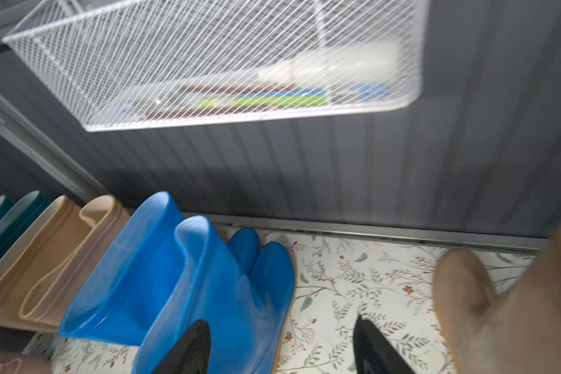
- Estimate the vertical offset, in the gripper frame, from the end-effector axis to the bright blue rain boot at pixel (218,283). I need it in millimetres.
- 108 mm down
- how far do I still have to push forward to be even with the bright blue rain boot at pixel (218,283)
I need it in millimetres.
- 130 mm
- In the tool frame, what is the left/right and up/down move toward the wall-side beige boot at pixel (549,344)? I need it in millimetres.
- 189 mm right, 82 mm down
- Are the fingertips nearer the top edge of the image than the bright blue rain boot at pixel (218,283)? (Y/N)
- N
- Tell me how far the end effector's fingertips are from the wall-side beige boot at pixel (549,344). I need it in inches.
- 8.4 in
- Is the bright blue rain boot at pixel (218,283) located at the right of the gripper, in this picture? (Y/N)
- N
